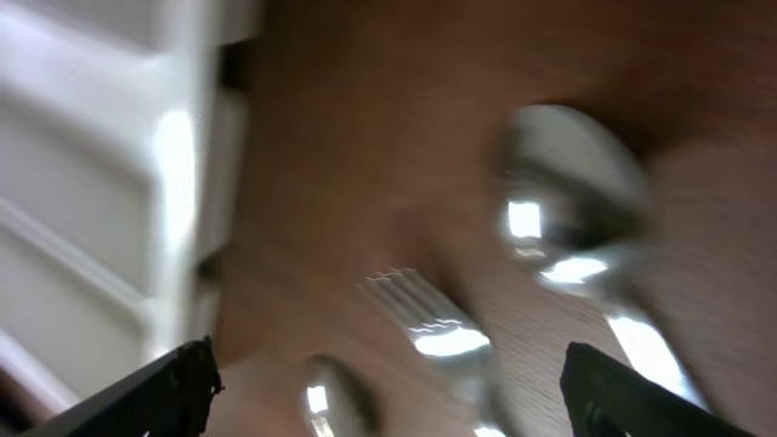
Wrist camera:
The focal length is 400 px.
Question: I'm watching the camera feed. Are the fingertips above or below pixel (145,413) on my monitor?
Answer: above

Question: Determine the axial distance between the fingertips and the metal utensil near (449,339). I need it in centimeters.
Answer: approx. 5.7 centimeters

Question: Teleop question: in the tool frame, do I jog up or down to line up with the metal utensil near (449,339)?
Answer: down

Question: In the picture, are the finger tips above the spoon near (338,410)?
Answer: yes

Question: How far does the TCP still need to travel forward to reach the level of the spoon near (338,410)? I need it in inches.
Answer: approx. 2.8 inches

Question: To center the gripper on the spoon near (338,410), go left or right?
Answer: left

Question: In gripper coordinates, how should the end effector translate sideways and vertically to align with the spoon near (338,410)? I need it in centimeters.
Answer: 2.4 centimeters to the left and 10.4 centimeters down

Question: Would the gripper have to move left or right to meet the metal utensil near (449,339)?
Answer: right

